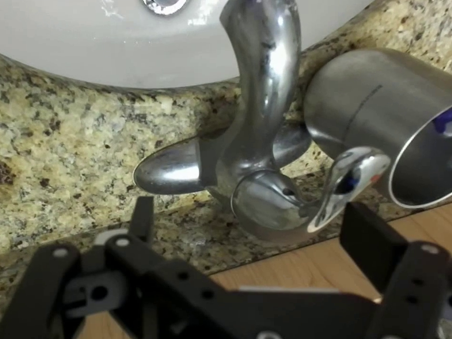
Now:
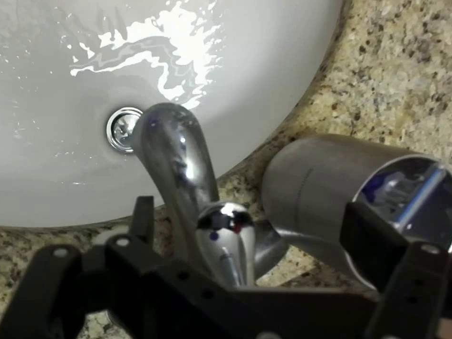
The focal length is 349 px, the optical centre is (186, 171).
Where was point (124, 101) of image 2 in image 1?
out of view
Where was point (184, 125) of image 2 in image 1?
[290, 10]
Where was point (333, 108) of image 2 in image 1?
[402, 21]
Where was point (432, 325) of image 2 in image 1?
on the gripper
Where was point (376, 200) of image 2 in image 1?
[445, 132]
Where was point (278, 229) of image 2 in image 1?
[314, 133]
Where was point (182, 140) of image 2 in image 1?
[279, 23]
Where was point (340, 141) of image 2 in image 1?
[409, 63]
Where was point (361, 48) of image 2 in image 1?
out of view
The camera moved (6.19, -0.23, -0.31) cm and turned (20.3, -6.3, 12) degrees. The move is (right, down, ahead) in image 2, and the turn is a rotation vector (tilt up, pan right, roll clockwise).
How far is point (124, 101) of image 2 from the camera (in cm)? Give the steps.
Same point in image 1: out of view, so can't triangulate
Depth by eye: about 35.6 cm
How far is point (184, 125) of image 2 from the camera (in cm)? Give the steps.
Same point in image 1: (290, 10)
Lens distortion: small
Without the rotation = (290, 10) rotated by (-20.3, 6.3, -12) degrees = (299, 120)
Shift in x = 299 - 184 = 115 px
Pixels from centre = 299 - 186 = 113 px
Depth = (focal length * move right - pixels from centre * move ahead) / shift = (349 * 6.19 - 113 * (-0.31)) / 115 = (2160.31 - (-35.03)) / 115 = 2195.34 / 115 = 19.1 cm
